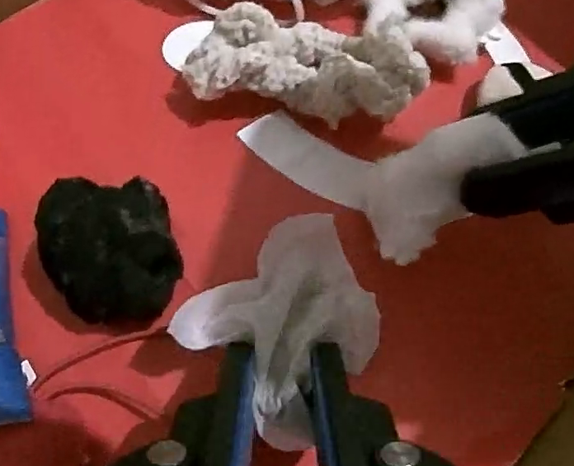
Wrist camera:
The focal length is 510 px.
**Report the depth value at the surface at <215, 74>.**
I'd estimate 15.5 cm.

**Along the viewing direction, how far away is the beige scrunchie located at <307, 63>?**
Close to 16.7 cm.

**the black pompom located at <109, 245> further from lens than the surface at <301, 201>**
No.

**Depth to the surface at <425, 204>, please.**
The depth is 14.0 cm.

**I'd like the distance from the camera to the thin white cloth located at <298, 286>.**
The thin white cloth located at <298, 286> sits about 12.8 cm away.

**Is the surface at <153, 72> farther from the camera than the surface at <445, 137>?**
Yes.

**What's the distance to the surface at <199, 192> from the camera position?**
The surface at <199, 192> sits about 15.9 cm away.

